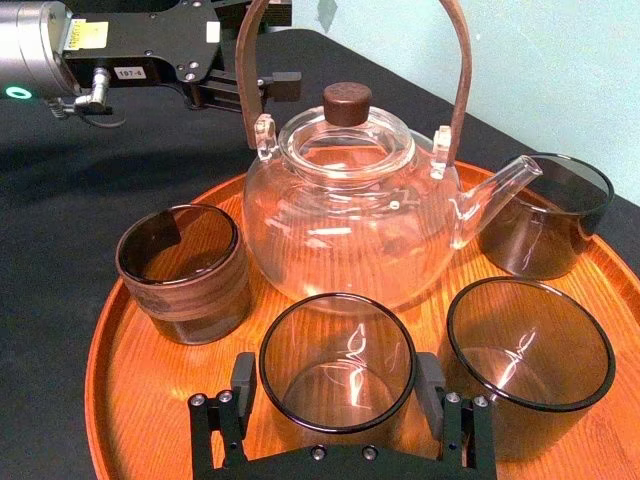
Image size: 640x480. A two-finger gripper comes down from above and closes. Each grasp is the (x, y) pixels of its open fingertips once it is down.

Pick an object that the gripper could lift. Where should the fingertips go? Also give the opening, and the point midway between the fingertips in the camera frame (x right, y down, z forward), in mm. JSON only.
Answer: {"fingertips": [[116, 305], [260, 250]], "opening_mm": 90, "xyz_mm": [-80, 19, 241]}

